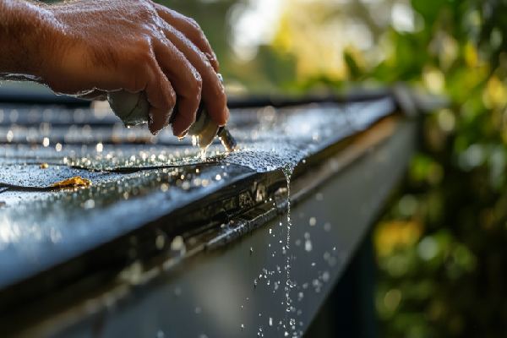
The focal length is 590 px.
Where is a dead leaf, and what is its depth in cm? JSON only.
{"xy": [73, 182], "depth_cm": 44.0}
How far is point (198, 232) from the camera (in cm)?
36.1
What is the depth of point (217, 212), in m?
0.381
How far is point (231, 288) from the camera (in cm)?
39.2
